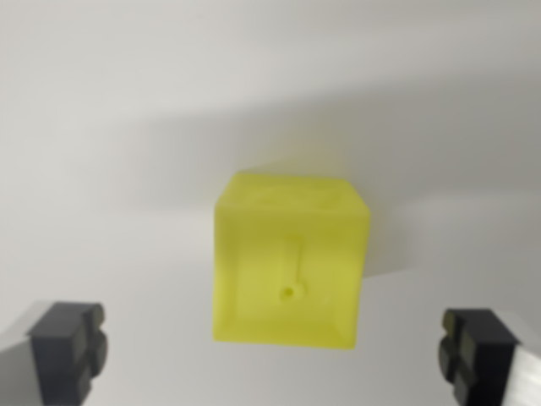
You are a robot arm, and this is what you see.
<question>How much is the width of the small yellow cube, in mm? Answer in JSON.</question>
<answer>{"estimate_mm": 53}</answer>
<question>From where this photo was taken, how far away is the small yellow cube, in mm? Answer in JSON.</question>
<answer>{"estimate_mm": 152}</answer>
